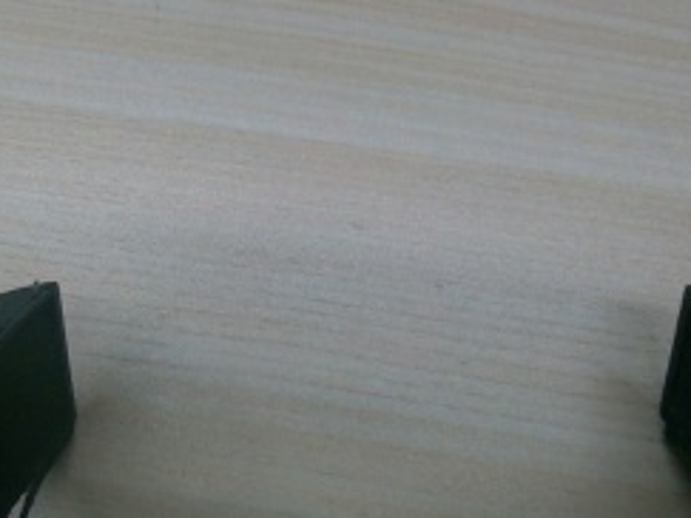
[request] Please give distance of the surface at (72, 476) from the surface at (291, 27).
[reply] 10.0 centimetres.
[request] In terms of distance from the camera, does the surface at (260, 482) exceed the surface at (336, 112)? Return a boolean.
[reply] False
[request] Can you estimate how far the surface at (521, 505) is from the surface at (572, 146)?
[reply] 6.9 centimetres.
